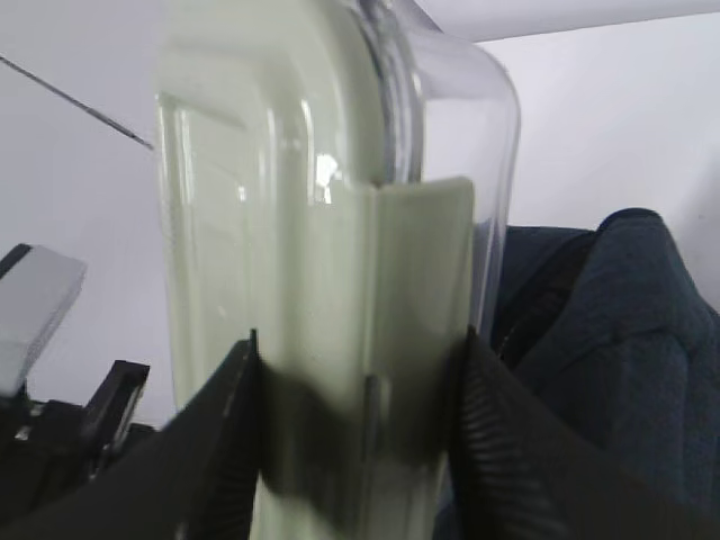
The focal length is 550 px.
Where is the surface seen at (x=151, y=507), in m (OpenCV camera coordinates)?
(-0.024, 0.029, 0.063)

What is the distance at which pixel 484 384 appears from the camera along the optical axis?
0.094 meters

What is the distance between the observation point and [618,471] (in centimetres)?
7.1

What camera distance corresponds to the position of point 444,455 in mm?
117

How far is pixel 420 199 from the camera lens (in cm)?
9.6

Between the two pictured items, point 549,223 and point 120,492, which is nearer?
point 120,492

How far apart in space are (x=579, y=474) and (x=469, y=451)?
0.089 feet

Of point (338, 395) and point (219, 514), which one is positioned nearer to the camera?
point (219, 514)

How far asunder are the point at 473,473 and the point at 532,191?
391 millimetres

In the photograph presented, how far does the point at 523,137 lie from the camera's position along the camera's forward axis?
49.4cm

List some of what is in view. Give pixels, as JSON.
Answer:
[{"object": "box", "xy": [327, 293]}]

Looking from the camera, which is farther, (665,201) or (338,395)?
(665,201)

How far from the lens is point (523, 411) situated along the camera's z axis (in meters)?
0.086

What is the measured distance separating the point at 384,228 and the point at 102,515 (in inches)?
2.26

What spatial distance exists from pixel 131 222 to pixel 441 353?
2.373ft

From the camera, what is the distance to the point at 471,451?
0.307ft

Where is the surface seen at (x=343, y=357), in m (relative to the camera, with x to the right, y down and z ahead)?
(-0.004, 0.020, 0.103)

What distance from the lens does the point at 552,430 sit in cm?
8.1
